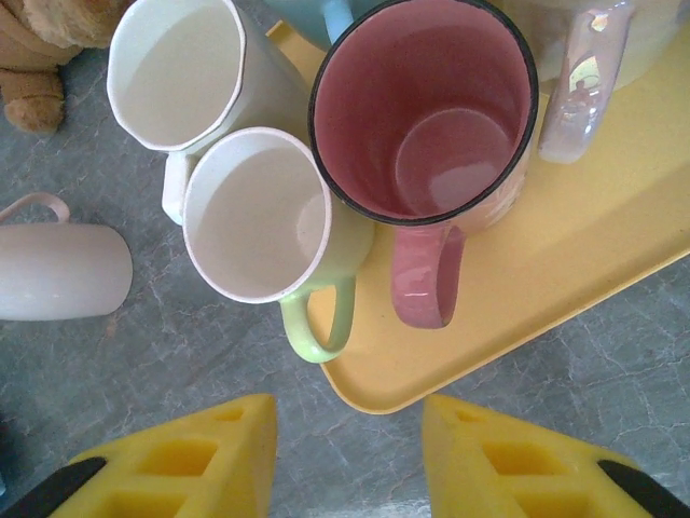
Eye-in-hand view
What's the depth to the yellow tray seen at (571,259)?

~0.241 m

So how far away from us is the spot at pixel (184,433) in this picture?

~0.071 m

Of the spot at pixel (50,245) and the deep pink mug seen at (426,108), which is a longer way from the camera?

the spot at pixel (50,245)

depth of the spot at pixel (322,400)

~0.300 m

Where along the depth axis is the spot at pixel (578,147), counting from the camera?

~0.179 m

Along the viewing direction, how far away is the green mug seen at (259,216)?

~0.255 m

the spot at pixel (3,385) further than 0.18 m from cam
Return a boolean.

true

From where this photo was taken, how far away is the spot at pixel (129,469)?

~0.061 m

